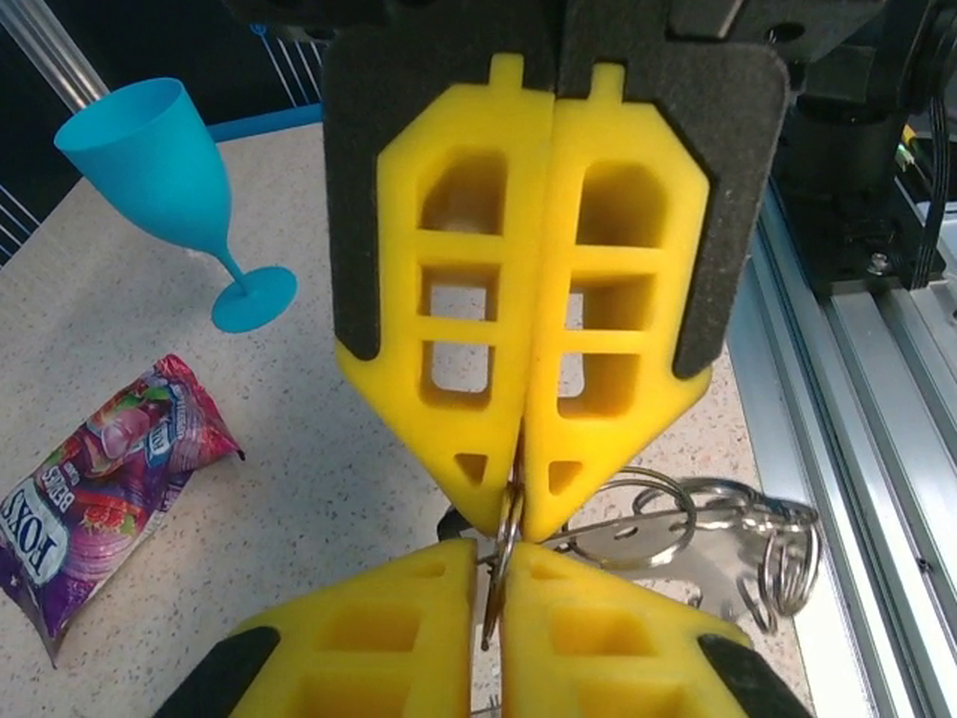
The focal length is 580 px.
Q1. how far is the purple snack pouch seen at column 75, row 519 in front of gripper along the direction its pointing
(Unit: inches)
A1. Approx. 6.9in

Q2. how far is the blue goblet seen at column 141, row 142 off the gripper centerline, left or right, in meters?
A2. Left 0.202m

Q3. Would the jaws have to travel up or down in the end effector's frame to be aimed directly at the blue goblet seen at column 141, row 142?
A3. Up

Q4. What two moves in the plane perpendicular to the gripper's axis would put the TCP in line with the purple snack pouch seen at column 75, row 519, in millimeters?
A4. Left 230mm; down 154mm

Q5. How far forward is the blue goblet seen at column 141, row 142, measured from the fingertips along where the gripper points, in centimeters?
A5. Approx. 28.2cm

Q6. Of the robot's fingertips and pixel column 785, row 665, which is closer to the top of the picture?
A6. The robot's fingertips

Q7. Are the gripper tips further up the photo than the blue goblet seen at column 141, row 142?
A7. No

